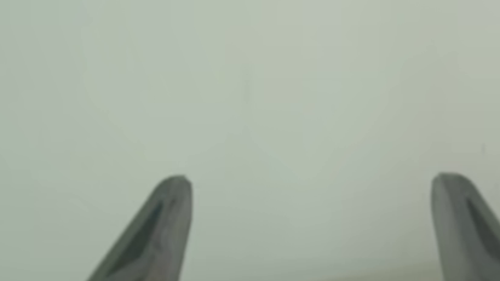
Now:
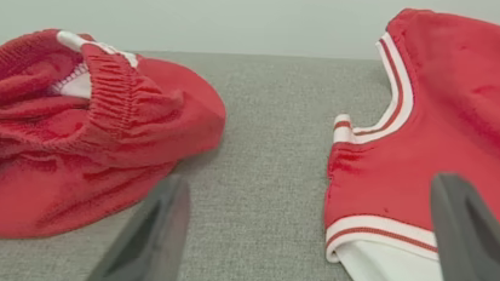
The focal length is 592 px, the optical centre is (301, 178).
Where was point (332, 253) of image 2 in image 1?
out of view
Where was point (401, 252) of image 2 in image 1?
out of view
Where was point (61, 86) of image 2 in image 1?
out of view
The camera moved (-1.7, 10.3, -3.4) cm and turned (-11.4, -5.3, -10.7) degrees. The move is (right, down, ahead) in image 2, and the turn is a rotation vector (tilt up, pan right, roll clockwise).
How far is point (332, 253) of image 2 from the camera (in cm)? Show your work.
Match in image 1: out of view, so can't triangulate
Depth ~ 27.1 cm
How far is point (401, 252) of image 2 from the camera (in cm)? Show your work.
Match in image 1: out of view, so can't triangulate
Depth ~ 25.3 cm
